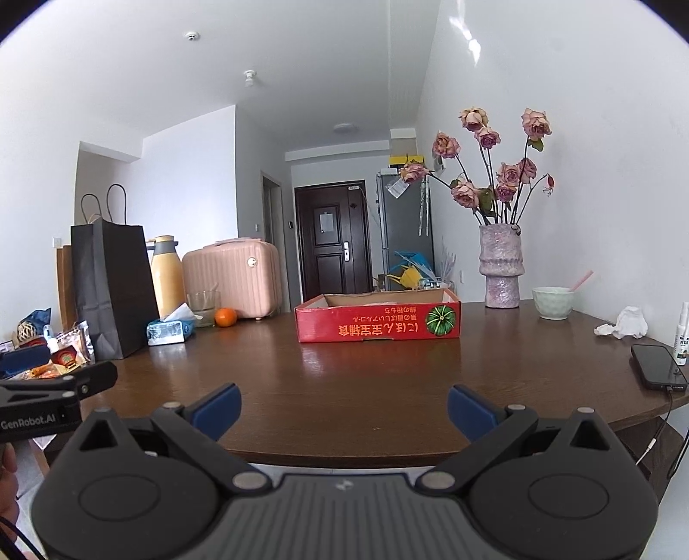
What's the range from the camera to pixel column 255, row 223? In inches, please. 138.3 inches.
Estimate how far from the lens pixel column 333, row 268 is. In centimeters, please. 513.7 centimeters.
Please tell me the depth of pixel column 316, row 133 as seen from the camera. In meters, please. 3.911 meters.
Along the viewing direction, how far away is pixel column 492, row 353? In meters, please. 0.480 meters.
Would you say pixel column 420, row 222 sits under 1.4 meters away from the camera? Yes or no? No.
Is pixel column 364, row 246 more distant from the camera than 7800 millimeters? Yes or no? No.
